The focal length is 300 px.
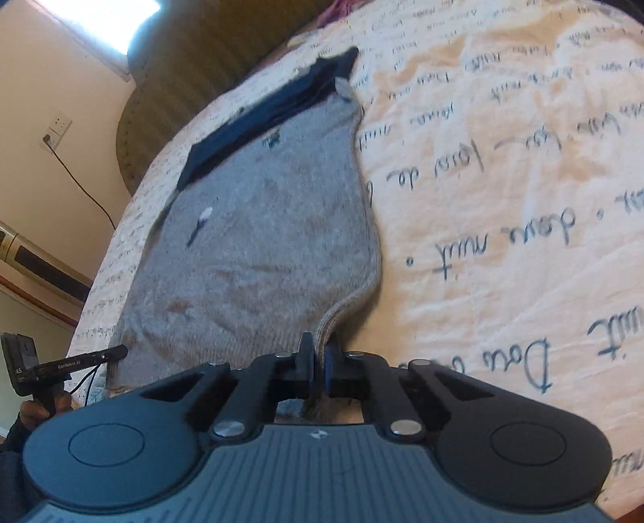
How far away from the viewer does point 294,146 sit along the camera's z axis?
322 millimetres

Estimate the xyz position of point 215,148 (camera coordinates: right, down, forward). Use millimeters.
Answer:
(-187, -216, 482)

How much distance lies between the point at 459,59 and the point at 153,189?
78.7cm

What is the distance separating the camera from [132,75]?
0.901 metres

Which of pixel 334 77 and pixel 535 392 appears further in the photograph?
pixel 334 77

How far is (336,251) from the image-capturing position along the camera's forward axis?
0.207 m

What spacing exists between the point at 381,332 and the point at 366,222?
7.8 cm

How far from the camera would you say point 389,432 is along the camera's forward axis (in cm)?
5.4

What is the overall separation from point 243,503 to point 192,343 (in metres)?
0.242

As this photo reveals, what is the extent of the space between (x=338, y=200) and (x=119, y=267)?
597 millimetres

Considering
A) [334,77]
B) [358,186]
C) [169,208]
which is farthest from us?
[169,208]

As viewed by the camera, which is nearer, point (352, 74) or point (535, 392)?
point (535, 392)

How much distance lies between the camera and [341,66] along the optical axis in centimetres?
37.0

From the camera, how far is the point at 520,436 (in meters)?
0.045

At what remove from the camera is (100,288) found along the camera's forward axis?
63.7cm

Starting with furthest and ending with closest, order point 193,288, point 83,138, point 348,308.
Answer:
point 83,138 → point 193,288 → point 348,308

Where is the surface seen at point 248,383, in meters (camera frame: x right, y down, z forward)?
(-0.019, 0.031, 0.076)

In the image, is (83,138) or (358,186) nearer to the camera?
(358,186)

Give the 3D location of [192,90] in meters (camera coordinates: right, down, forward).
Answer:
(-0.568, -0.797, 1.071)

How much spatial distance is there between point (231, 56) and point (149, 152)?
57.8 centimetres

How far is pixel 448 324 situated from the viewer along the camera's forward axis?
0.459 feet

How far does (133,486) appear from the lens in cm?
3.3

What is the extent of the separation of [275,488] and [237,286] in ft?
0.737
